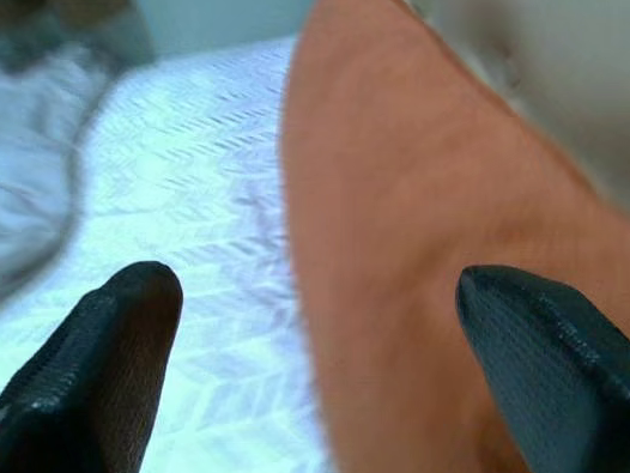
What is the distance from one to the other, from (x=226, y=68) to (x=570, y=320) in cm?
85.2

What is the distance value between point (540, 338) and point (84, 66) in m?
0.93

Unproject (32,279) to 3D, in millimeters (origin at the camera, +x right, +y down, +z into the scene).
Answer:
(-296, 45, 490)

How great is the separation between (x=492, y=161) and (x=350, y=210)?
3.12 inches

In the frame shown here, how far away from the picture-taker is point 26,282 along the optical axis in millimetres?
486

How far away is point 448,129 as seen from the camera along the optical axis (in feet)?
0.75

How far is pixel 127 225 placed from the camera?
0.54m

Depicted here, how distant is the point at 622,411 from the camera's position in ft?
0.20

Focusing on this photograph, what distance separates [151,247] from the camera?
0.51 m

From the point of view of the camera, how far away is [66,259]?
1.674 feet

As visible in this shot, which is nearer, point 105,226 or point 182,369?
point 182,369

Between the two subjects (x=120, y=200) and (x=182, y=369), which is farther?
(x=120, y=200)

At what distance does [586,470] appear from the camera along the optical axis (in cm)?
6.6

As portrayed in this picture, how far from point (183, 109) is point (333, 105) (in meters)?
0.50

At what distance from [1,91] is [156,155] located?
14.69 inches

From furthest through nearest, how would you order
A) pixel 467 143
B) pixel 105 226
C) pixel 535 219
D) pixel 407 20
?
1. pixel 105 226
2. pixel 407 20
3. pixel 467 143
4. pixel 535 219

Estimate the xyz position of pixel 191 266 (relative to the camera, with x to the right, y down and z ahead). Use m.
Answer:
(-0.125, 0.030, 0.481)

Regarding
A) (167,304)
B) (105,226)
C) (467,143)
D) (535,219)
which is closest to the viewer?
(167,304)

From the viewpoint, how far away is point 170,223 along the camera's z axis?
53.8 cm

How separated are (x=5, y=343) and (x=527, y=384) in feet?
1.57

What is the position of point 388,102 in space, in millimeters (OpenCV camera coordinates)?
(41, -74, 272)

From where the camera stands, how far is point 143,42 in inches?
35.86

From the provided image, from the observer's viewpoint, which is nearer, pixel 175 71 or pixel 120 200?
pixel 120 200
